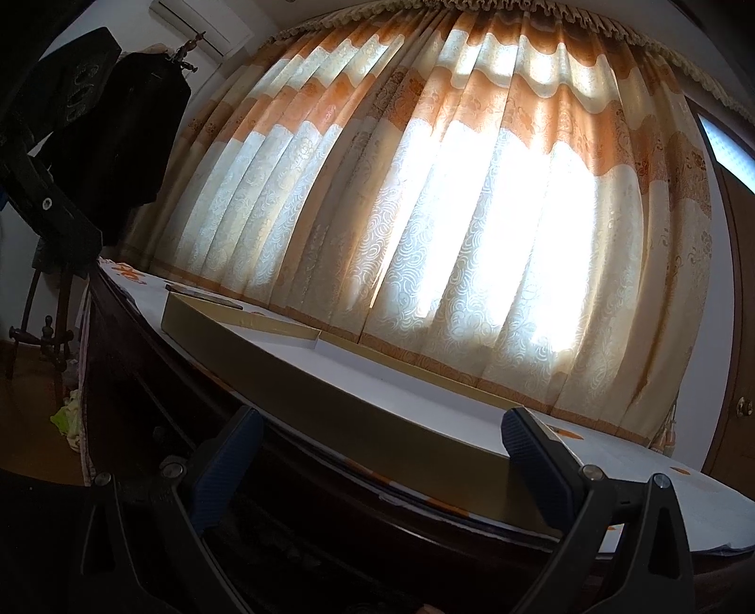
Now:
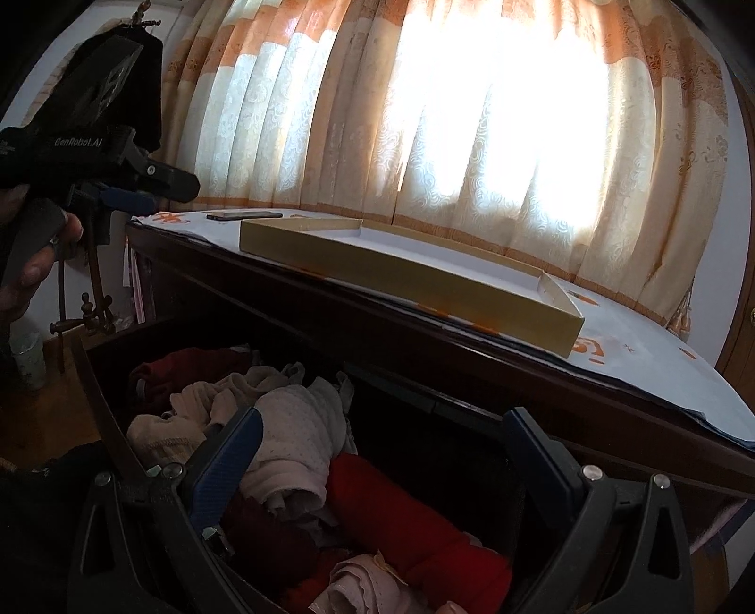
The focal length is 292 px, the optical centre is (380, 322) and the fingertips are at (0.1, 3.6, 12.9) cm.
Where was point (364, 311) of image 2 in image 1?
[269, 452]
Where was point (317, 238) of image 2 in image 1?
[240, 339]
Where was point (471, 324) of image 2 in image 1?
[426, 498]
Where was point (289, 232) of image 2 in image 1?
[212, 322]
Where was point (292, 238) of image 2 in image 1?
[213, 331]
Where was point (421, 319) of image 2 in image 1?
[351, 481]
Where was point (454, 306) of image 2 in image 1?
[403, 467]
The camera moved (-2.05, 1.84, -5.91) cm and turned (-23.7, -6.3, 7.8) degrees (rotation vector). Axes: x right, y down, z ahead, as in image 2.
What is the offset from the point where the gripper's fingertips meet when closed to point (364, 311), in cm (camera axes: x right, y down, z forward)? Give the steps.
Match in image 1: (269, 452)
Lens distortion: too large to triangulate
Estimated depth ≈ 19.0 cm
Right of the camera = (x - centre x) × depth / focal length = (364 - 380) × 19.0 / 292 = -1.0 cm
Down from the camera = (y - centre y) × depth / focal length = (311 - 322) × 19.0 / 292 = -0.7 cm
Offset = (right, down, depth) - fingertips = (-1.0, -0.7, 19.0) - (0.1, 3.6, 12.9) = (-1.1, -4.3, 6.1) cm
Between the fingers? no
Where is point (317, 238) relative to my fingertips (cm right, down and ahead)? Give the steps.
Match in image 1: (240, 339)
Lens distortion: too large to triangulate
Estimated depth ≈ 20.8 cm
Right of the camera ≈ -4.6 cm
Down from the camera ≈ -6.3 cm
Offset = (right, down, depth) - fingertips = (-4.6, -6.3, 20.8) - (0.1, 3.6, 12.9) = (-4.7, -9.9, 7.9) cm
Between the fingers? no
